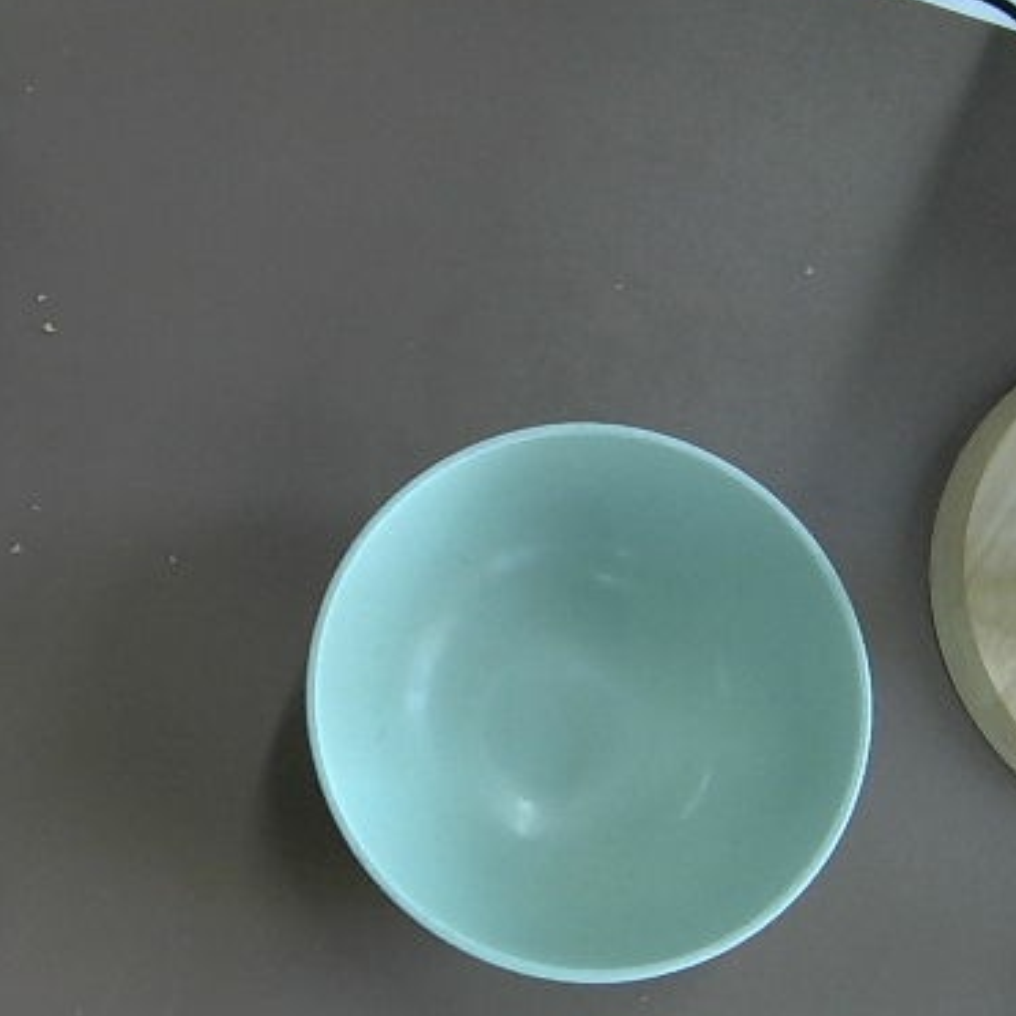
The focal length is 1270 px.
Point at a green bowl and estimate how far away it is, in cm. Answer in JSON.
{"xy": [592, 664], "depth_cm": 35.2}
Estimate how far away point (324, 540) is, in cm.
36.9
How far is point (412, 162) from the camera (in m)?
0.39
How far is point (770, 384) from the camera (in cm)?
37.1
